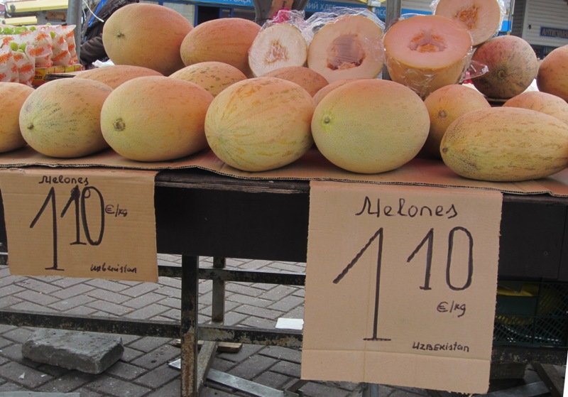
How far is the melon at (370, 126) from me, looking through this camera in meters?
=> around 1.63m
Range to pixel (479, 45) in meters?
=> around 2.10m
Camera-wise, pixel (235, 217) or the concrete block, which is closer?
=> pixel (235, 217)
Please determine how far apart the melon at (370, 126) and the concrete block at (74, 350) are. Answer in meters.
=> around 1.32m
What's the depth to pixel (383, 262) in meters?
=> around 1.60m
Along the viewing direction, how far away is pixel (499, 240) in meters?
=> around 1.60m
